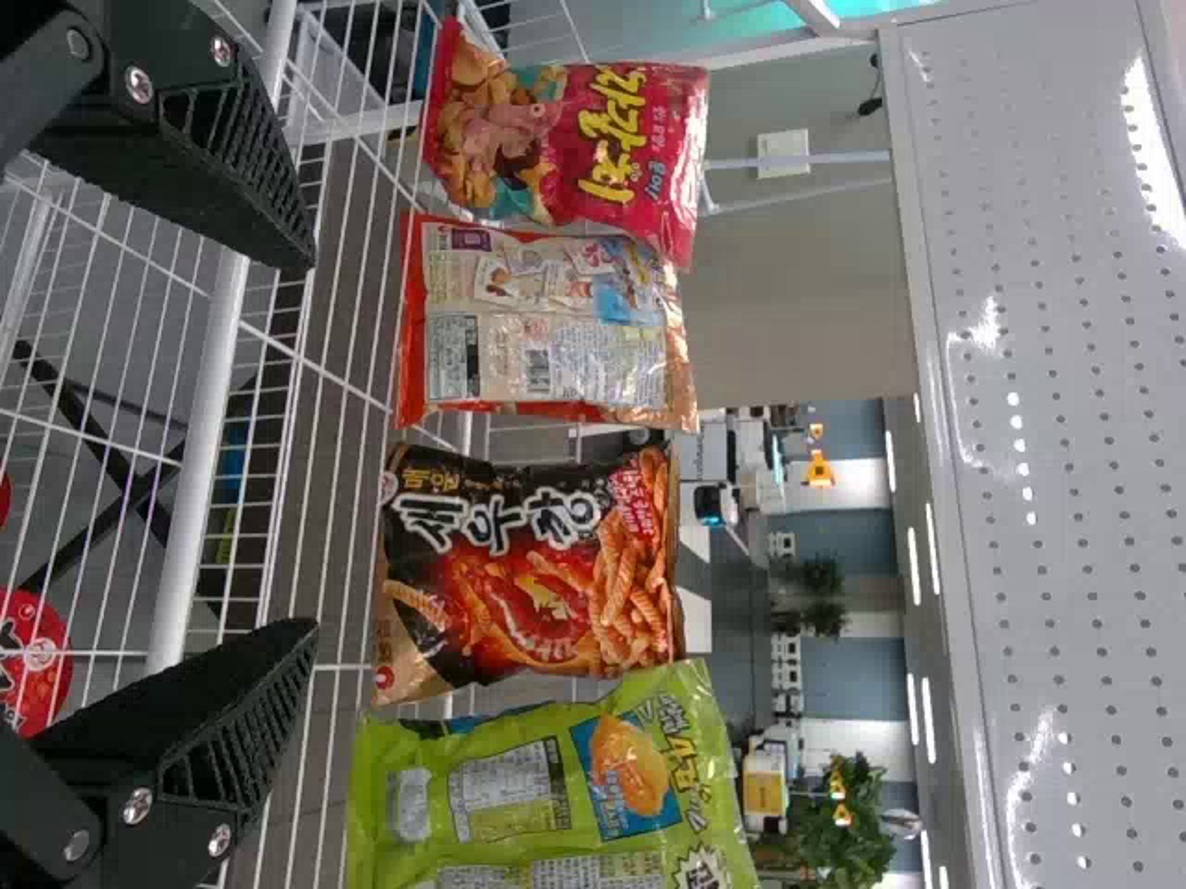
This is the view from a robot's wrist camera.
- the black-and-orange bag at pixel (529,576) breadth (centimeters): 13
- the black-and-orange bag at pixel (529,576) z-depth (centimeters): 45
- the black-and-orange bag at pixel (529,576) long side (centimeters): 19
